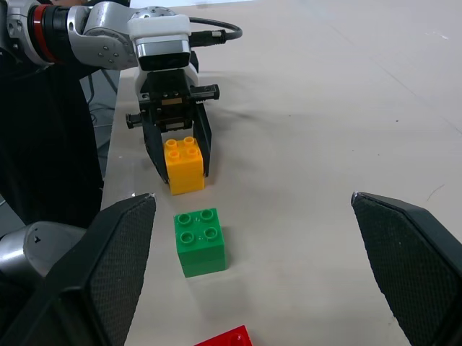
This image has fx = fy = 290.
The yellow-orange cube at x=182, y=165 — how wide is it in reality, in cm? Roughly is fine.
3 cm
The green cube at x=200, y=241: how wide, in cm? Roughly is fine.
3 cm
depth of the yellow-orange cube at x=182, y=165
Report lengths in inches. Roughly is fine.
9 in
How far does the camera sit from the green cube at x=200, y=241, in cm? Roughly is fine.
18 cm
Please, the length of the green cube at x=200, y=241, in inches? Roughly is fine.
2 in
